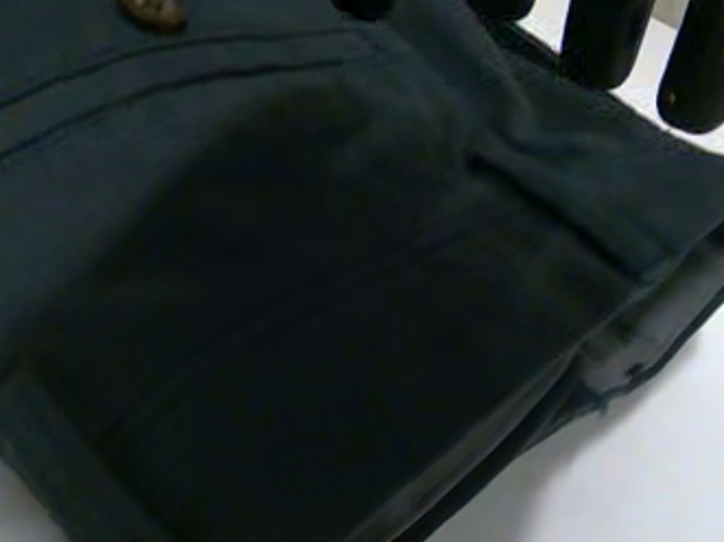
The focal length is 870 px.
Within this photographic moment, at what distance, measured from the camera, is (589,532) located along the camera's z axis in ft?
0.642

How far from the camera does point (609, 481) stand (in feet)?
0.695

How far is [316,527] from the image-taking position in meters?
0.133

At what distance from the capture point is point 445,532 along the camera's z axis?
18.0 cm

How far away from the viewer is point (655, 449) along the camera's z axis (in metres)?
0.229

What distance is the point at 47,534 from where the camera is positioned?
0.149 metres

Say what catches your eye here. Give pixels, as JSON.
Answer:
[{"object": "small brown round button", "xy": [149, 3]}]

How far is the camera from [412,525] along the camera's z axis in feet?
0.567
